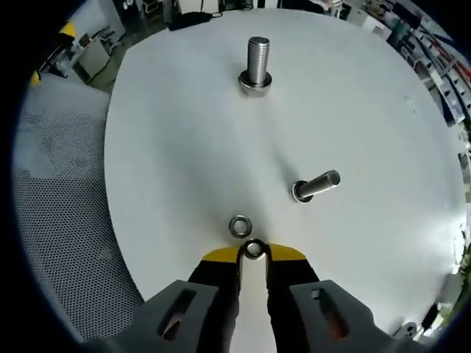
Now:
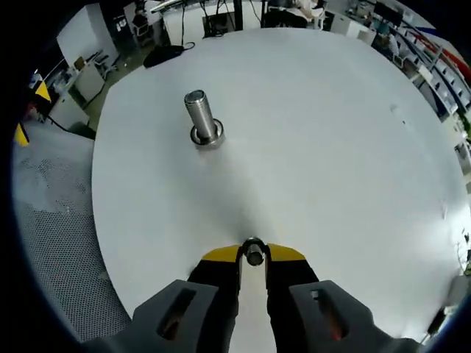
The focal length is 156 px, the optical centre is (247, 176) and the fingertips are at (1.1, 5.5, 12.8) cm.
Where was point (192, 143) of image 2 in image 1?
[237, 88]
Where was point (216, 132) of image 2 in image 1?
[266, 80]
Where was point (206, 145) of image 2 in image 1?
[255, 89]
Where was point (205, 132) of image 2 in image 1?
[257, 77]
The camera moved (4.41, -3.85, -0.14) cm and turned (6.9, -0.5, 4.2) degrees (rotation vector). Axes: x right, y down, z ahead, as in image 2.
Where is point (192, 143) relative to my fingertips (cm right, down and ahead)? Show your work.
In image 1: (237, 88)
Lens distortion: large, but it has little effect on this depth
Corrected for the turn = (237, 88) rotated by (-6.9, 0.5, -4.2) degrees = (234, 112)
Shift in x = 234 - 192 = 42 px
Pixels from centre = 234 - 247 = -13 px
Depth = (focal length · move right - pixels from centre · move ahead) / shift = (156 · 4.41 - (-13) · (-0.14)) / 42 = (687.96 - 1.82) / 42 = 686.14 / 42 = 16.3 cm
Right of the camera ≈ -6.1 cm
Down from the camera ≈ -3.7 cm
From the fingertips = (right, down, depth) - fingertips = (-6.1, -3.7, 16.3) - (1.1, 5.5, 12.8) = (-7.2, -9.2, 3.5) cm
Between the fingers? no
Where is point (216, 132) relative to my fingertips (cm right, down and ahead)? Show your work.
In image 1: (266, 80)
Lens distortion: large, but it has little effect on this depth
Corrected for the turn = (266, 80) rotated by (-6.9, 0.5, -4.2) degrees = (260, 103)
Shift in x = 260 - 216 = 44 px
Pixels from centre = 260 - 247 = 13 px
Depth = (focal length · move right - pixels from centre · move ahead) / shift = (156 · 4.41 - 13 · (-0.14)) / 44 = (687.96 - (-1.82)) / 44 = 689.78 / 44 = 15.7 cm
Right of the camera ≈ -3.2 cm
Down from the camera ≈ -4.7 cm
From the fingertips = (right, down, depth) - fingertips = (-3.2, -4.7, 15.7) - (1.1, 5.5, 12.8) = (-4.3, -10.2, 2.9) cm
Between the fingers? no
